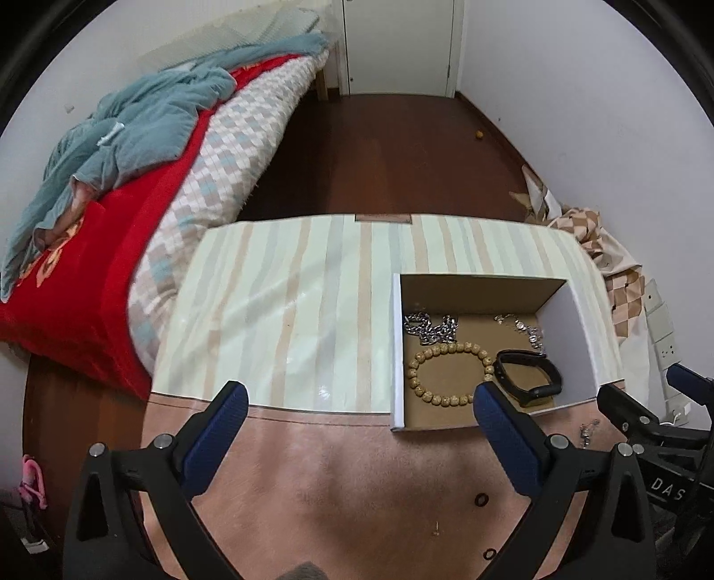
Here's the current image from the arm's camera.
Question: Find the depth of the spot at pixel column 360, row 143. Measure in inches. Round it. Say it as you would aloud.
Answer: Forty-eight inches

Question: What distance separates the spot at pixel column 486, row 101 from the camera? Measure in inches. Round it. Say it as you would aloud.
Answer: Forty-nine inches

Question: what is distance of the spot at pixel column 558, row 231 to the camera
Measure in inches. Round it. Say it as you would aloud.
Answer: Thirteen inches

